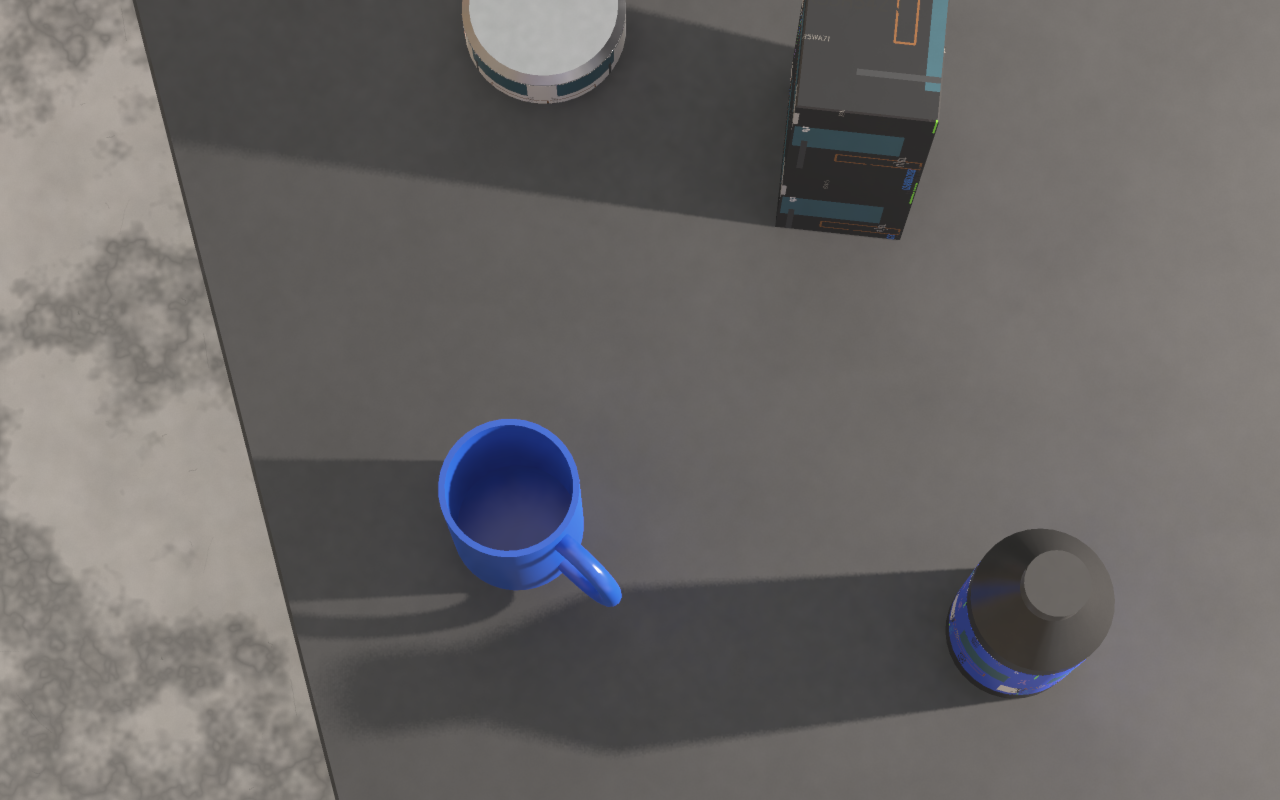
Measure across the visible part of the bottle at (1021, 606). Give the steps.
Real size: about 6.4 cm
Opposite edges: (979, 564), (1079, 664)
Apparent size = sqrt((1079 - 979)^2 + (664 - 564)^2) = 141 px
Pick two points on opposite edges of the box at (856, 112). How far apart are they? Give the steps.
Real size: about 6.8 cm
Opposite edges: (788, 106), (938, 121)
Apparent size = sqrt((938 - 788)^2 + (121 - 106)^2) = 151 px
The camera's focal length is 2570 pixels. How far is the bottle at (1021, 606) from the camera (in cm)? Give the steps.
Depth = focal length * real size / apparent size = 2570 * 6.4 / 141 = 116.7 cm
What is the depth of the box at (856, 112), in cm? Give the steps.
Depth = focal length * real size / apparent size = 2570 * 6.8 / 151 = 115.7 cm
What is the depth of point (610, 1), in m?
1.327
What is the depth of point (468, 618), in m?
1.286
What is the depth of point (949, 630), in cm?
126.8
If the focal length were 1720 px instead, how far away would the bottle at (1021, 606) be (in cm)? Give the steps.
Depth = focal length * real size / apparent size = 1720 * 6.4 / 141 = 78.1 cm
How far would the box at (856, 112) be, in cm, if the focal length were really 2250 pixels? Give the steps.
Depth = focal length * real size / apparent size = 2250 * 6.8 / 151 = 101.3 cm
